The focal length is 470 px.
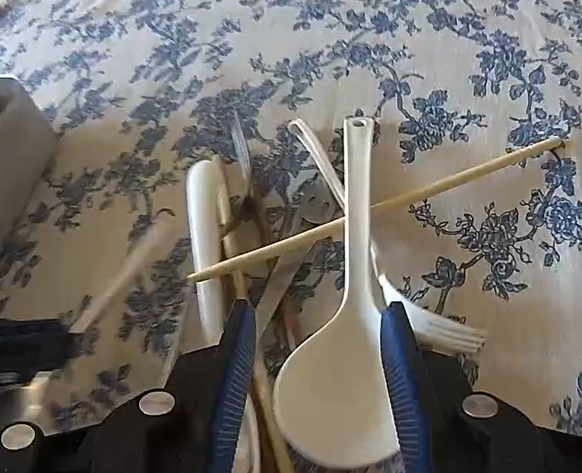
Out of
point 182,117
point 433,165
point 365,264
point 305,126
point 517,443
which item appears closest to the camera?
point 517,443

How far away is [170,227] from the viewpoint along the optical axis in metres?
0.235

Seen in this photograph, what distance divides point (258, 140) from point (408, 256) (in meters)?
0.106

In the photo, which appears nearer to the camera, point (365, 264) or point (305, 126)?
point (365, 264)

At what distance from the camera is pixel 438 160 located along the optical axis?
0.225m

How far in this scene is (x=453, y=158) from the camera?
224 millimetres

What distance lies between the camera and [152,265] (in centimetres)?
22.5

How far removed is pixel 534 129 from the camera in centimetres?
22.5

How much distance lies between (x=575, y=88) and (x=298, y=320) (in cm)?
21.0

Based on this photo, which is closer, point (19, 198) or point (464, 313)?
point (464, 313)

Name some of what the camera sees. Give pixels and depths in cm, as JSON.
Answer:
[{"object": "white ladle", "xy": [336, 395], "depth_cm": 16.4}]

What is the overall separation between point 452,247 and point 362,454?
0.334 feet

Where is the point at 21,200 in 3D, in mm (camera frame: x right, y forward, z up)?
(-170, 259, 19)

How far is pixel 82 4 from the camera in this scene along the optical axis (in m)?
0.402

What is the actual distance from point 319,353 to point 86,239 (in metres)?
0.146

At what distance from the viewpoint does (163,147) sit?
0.872ft

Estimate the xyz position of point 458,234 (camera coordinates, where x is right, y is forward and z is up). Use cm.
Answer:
(7.6, 20.3, 0.0)

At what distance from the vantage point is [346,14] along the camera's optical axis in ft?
0.977
